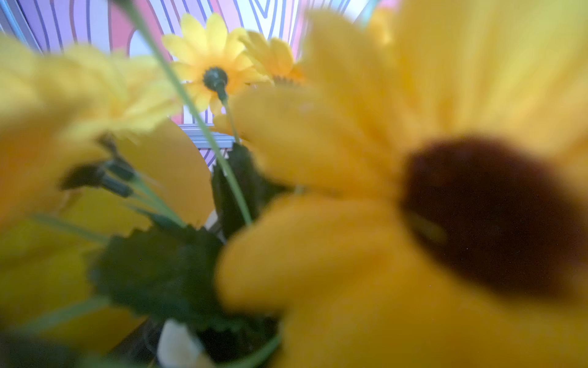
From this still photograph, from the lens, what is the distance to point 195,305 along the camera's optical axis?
0.068 meters

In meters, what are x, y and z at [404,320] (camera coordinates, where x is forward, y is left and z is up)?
(0.058, -0.031, -0.036)

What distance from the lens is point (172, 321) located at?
6.7cm

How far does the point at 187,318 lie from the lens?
0.216ft

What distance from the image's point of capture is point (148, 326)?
0.072 m

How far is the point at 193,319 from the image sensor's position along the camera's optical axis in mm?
66

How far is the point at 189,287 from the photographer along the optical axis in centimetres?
7.0

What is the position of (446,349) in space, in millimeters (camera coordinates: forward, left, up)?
(56, -41, -43)

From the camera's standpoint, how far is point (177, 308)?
6.7 cm

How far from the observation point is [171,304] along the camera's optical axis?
0.220ft

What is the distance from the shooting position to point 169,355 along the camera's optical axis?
72mm
